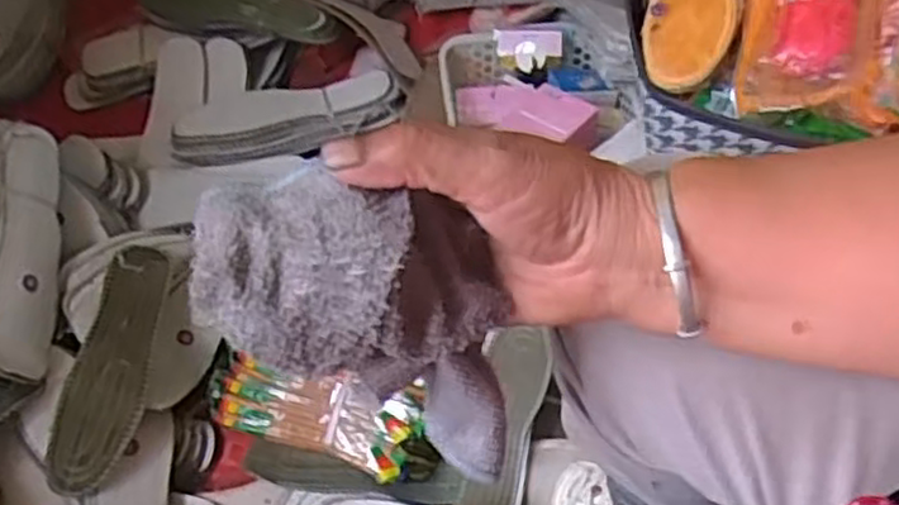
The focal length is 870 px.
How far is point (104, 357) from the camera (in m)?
0.752
